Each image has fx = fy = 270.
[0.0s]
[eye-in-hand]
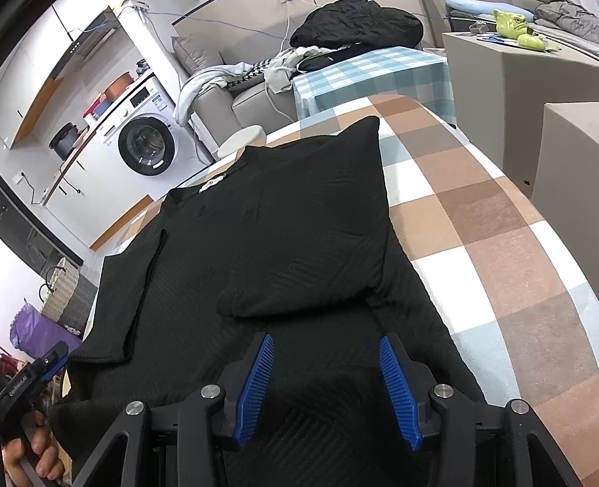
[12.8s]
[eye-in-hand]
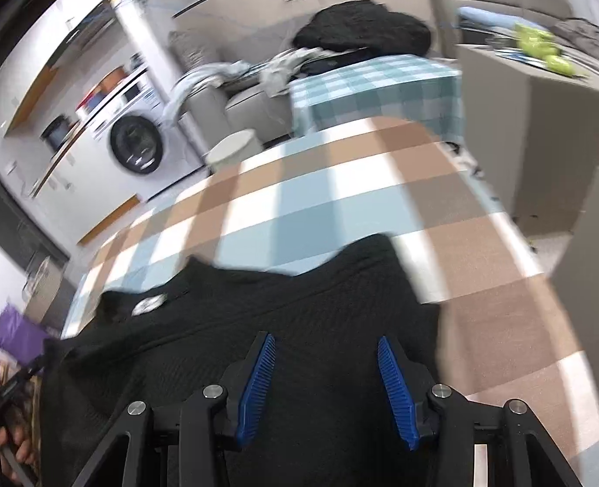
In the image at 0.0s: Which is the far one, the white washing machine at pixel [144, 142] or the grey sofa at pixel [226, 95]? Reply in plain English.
Ranking the white washing machine at pixel [144, 142] and the grey sofa at pixel [226, 95] by depth, the farther comes out as the white washing machine.
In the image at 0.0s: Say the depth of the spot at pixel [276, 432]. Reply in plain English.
The spot at pixel [276, 432] appears at a camera distance of 5.5 inches.
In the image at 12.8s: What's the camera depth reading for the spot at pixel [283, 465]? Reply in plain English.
The z-distance from the camera to the spot at pixel [283, 465] is 4.5 inches.
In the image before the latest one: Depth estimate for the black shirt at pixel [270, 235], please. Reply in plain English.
In camera coordinates, the black shirt at pixel [270, 235] has a depth of 10.6 inches.
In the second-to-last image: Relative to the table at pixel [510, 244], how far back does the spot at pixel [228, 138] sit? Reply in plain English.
Seen from the camera, the spot at pixel [228, 138] lies further off than the table at pixel [510, 244] by about 55.0 inches.
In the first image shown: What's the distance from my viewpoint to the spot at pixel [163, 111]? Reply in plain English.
The spot at pixel [163, 111] lies at roughly 62.2 inches from the camera.
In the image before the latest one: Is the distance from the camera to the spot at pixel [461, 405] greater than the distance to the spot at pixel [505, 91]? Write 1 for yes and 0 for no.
0
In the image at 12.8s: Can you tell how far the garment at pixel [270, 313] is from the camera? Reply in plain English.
The range from the camera to the garment at pixel [270, 313] is 7.5 inches.
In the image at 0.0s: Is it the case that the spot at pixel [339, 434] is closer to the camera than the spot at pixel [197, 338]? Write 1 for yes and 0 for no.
1
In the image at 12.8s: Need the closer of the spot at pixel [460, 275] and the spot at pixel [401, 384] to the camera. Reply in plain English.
In the depth comparison of the spot at pixel [460, 275] and the spot at pixel [401, 384], the closer one is the spot at pixel [401, 384].
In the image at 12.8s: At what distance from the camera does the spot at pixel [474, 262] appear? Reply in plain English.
The estimated depth of the spot at pixel [474, 262] from the camera is 6.4 inches.
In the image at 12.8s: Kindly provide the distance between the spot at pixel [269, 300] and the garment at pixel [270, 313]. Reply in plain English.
The spot at pixel [269, 300] and the garment at pixel [270, 313] sit about 0.4 inches from each other.
